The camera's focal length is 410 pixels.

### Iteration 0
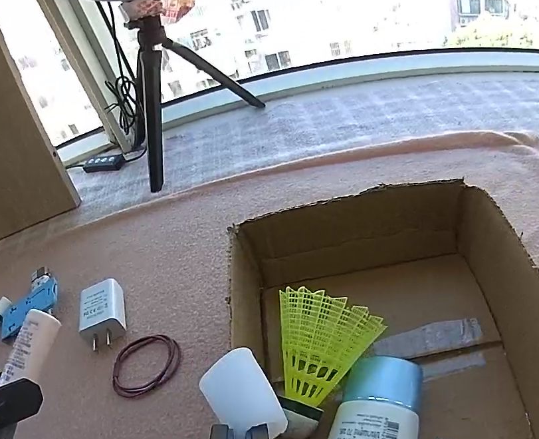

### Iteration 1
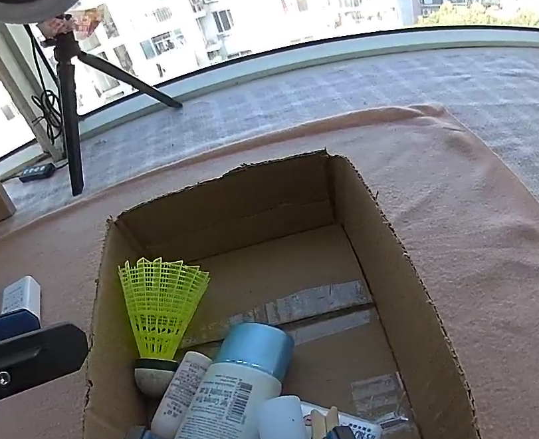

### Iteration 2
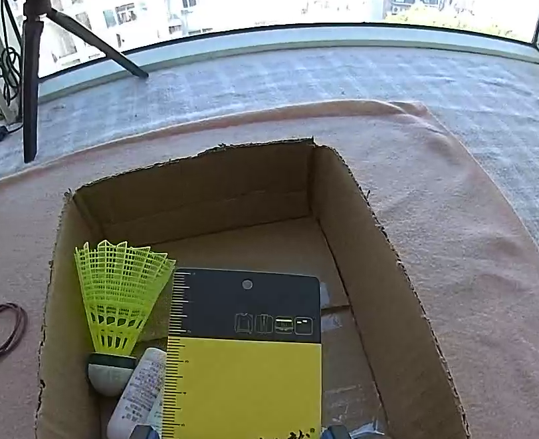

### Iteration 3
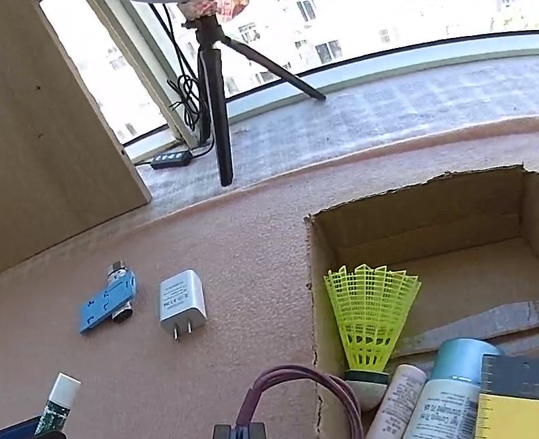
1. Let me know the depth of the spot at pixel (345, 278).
About 0.240 m.
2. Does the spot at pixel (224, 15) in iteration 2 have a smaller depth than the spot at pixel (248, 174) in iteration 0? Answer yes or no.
No.
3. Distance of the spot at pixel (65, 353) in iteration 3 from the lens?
About 0.371 m.
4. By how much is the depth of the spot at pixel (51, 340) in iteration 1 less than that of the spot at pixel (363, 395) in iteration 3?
0.088 m.
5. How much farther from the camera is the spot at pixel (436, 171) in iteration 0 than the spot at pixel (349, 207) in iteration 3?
0.096 m.
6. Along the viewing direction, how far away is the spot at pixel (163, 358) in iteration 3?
About 0.318 m.
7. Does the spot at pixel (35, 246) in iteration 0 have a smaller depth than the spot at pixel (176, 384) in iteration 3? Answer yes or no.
No.
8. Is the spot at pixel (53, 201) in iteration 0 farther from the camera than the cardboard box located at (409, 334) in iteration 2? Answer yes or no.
Yes.
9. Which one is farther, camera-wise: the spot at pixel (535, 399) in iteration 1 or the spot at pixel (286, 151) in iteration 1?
The spot at pixel (286, 151) in iteration 1.
